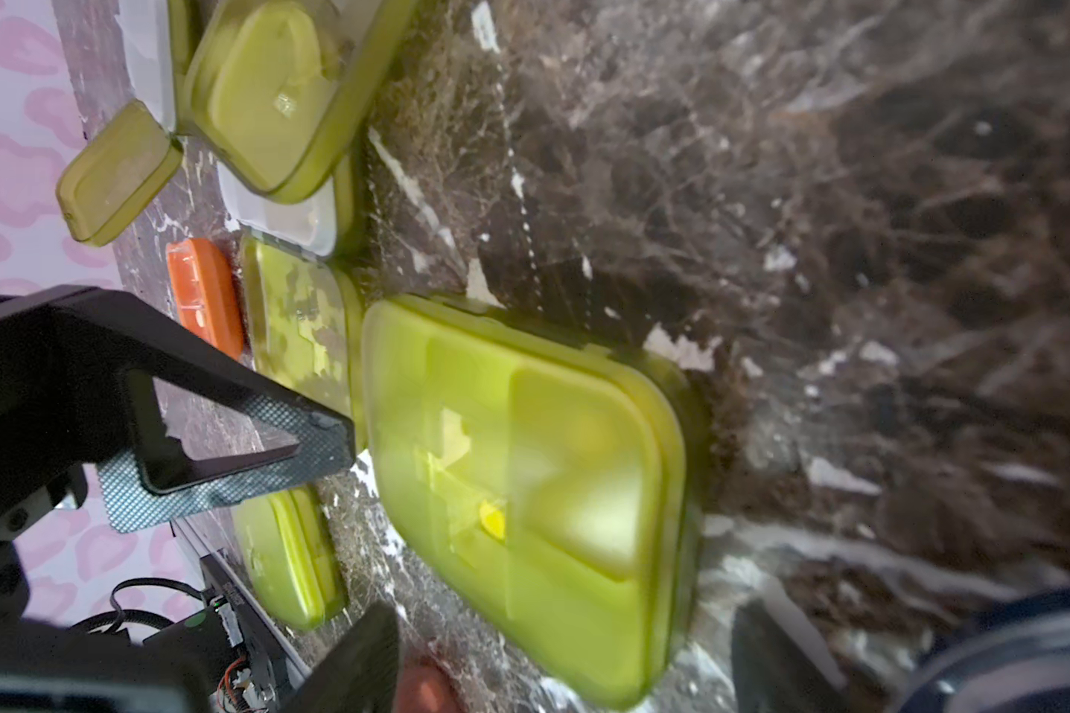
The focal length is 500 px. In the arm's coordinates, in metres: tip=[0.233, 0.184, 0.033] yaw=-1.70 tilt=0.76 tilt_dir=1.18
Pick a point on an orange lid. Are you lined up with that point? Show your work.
Orange lid: pixel (199, 271)
Spot straight below the gripper: (574, 619)
Gap right in the image ≈ -0.259 m
Gap up in the image ≈ 0.036 m
Image right, in the arm's axes = (cos(yaw), sin(yaw)) = (cos(-1.70), sin(-1.70)) = (-0.129, -0.992)
Image up, in the arm's axes = (-sin(yaw), cos(yaw)) = (0.992, -0.129)
Move = gap right * image right + gap up * image up = -0.259 * (-0.129, -0.992) + 0.036 * (0.992, -0.129) = (0.069, 0.252) m
New position = tip + move = (0.233, 0.184) + (0.069, 0.252) = (0.302, 0.436) m
Distance to move = sqrt(0.069^2 + 0.252^2) = 0.261 m
Lined up (within 0.02 m)? 0.261 >= 0.02, so no
